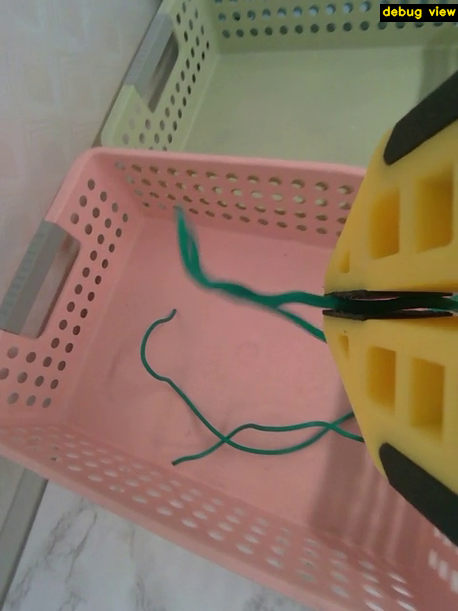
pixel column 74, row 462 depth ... 21.9 cm.
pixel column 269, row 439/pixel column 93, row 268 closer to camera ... Pixel column 269, row 439.
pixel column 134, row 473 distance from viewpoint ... 23.2 cm.
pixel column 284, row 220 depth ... 27.1 cm.
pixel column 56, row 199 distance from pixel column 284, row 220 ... 16.3 cm.
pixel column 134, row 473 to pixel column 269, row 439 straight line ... 9.0 cm.
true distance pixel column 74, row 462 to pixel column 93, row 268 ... 14.4 cm.
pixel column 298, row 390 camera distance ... 25.7 cm.
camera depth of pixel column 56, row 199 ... 26.1 cm.
